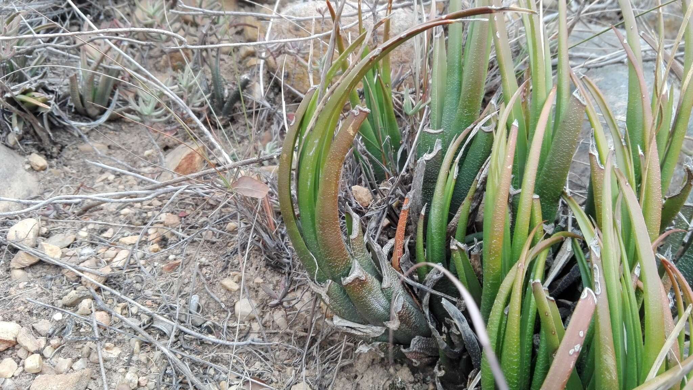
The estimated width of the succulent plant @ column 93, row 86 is 6 cm.
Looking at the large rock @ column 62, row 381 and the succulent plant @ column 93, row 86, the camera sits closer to the large rock.
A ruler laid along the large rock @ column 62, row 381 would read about 5 cm.
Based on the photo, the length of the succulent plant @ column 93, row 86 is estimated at 9 cm.
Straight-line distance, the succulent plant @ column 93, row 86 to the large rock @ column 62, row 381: 41 cm.
